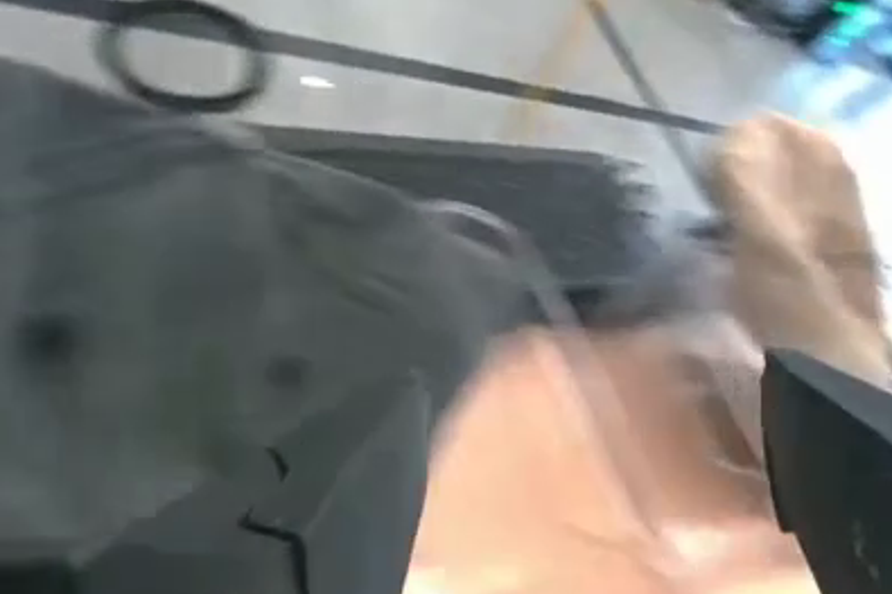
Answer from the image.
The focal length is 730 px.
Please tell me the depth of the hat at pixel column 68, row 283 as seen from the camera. 255 millimetres.
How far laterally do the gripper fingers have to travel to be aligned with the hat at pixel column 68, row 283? Left: 170 millimetres.
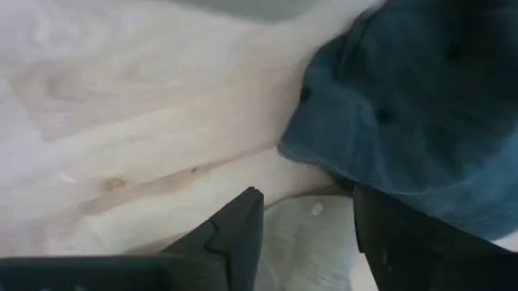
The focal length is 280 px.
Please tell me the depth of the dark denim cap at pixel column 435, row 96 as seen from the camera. 176 millimetres.
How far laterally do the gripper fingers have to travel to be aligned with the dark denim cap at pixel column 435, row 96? Right: 88 millimetres.
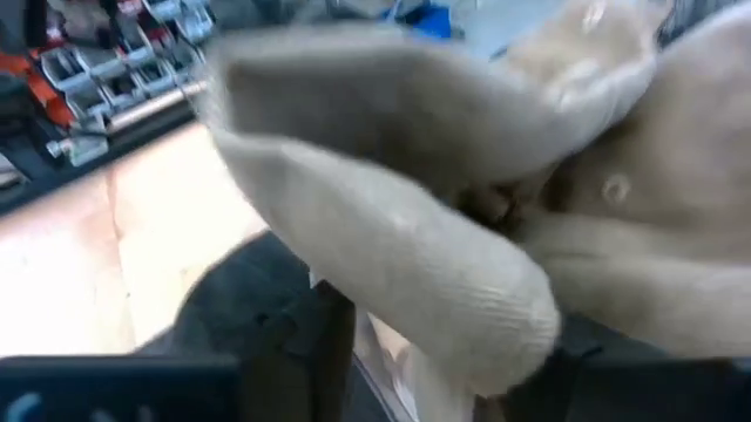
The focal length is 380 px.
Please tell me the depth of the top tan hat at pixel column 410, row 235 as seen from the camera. 64 millimetres.
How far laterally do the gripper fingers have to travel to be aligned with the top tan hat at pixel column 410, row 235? Left: 5 millimetres.
